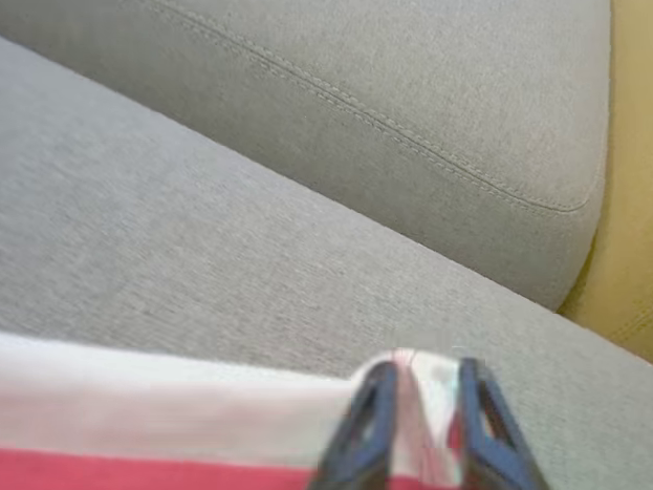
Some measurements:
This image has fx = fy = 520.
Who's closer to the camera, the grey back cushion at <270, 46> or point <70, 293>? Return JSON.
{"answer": "point <70, 293>"}
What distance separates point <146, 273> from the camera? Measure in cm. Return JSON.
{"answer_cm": 19.7}
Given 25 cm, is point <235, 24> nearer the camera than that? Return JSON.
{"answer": false}
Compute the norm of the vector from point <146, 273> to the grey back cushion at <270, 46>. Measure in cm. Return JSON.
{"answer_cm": 24.6}
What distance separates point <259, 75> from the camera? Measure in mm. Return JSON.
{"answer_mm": 387}
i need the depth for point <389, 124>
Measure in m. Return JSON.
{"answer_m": 0.388}
